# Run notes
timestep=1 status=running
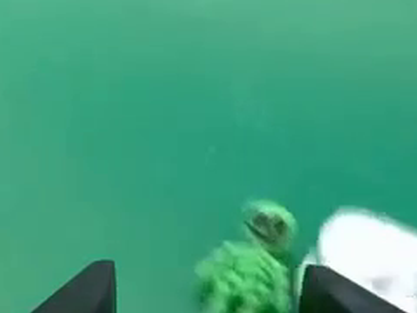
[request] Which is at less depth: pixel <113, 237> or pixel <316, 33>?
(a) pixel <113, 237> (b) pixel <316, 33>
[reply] (a) pixel <113, 237>
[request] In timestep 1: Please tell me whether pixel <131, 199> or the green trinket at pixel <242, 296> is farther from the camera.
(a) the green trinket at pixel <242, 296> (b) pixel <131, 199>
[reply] (b) pixel <131, 199>
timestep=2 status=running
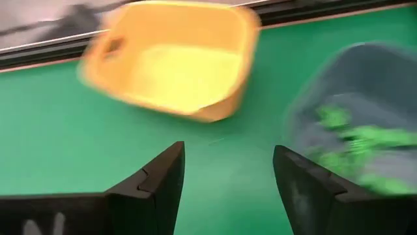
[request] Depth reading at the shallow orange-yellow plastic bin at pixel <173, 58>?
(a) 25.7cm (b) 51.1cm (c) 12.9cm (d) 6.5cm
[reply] (a) 25.7cm
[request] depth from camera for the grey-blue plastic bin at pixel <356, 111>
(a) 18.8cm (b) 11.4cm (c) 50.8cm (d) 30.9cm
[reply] (a) 18.8cm
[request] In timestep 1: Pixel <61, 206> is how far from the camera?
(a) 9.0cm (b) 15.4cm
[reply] (b) 15.4cm
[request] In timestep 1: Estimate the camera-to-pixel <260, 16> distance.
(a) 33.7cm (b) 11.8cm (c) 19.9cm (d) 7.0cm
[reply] (c) 19.9cm
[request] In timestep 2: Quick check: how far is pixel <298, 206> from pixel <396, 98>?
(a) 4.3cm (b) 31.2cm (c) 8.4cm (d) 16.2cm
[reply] (d) 16.2cm
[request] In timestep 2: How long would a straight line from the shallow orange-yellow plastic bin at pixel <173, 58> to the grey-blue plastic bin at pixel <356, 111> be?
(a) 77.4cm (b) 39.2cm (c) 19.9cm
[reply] (c) 19.9cm
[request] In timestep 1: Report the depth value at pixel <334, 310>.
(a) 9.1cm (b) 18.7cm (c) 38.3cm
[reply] (a) 9.1cm
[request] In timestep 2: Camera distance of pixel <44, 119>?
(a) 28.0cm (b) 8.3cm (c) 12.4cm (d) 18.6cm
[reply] (a) 28.0cm
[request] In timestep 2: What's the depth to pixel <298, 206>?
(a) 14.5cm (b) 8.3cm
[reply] (b) 8.3cm
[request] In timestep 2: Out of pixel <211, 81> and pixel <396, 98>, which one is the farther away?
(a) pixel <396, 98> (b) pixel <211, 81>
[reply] (b) pixel <211, 81>
